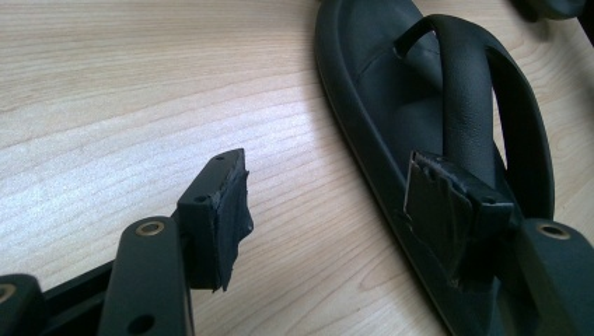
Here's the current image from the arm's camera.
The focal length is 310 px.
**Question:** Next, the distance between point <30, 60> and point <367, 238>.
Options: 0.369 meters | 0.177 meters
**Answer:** 0.177 meters

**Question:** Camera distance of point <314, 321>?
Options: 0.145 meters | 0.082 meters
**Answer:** 0.145 meters

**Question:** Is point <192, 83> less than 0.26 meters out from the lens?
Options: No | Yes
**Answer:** Yes

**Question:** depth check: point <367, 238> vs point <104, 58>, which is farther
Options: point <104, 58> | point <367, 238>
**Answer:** point <367, 238>

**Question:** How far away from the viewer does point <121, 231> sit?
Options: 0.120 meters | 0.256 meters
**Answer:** 0.120 meters

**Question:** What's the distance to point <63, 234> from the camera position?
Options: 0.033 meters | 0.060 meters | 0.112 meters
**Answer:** 0.112 meters

